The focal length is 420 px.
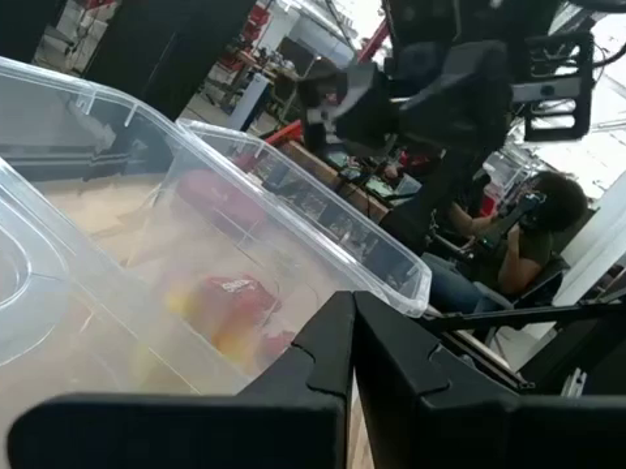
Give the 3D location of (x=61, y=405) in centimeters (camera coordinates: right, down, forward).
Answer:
(-2.0, 1.4, 3.4)

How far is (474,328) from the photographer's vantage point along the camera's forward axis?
0.714m

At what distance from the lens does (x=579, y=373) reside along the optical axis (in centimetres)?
68.2

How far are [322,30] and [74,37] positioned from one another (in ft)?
8.019

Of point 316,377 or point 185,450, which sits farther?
point 316,377

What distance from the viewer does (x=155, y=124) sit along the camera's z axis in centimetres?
32.8

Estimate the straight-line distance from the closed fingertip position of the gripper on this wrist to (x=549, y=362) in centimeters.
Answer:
75.2

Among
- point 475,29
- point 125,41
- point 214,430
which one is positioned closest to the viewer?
point 214,430

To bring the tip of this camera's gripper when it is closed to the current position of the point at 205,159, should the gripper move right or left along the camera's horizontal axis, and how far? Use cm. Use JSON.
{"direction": "left", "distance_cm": 9.4}

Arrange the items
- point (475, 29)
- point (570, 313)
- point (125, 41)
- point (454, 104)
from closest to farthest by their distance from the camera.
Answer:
point (454, 104) < point (475, 29) < point (570, 313) < point (125, 41)

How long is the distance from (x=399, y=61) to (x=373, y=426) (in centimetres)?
25.0

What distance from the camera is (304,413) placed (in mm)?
34

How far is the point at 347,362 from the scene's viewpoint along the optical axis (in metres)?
0.067

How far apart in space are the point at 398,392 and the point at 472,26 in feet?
0.873

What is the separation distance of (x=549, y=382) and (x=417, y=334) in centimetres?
75.9

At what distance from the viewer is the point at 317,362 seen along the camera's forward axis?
0.066 meters

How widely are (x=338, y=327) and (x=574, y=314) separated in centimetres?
73.5

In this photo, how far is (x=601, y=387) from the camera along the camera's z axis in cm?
65.8

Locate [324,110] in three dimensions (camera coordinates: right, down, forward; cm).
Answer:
(0.8, -8.8, 30.1)

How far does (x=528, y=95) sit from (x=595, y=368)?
2.058 feet

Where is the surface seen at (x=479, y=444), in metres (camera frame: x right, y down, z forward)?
(0.017, 0.022, 0.044)

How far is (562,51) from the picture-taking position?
0.239 meters

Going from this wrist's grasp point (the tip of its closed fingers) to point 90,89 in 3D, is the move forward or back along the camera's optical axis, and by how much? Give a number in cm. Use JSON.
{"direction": "forward", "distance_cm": 18.1}

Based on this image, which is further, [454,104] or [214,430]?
[454,104]

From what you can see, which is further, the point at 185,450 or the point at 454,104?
the point at 454,104

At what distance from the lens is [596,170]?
449.8 centimetres

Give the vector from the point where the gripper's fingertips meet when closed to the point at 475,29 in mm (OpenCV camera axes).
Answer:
(91, -149, 154)
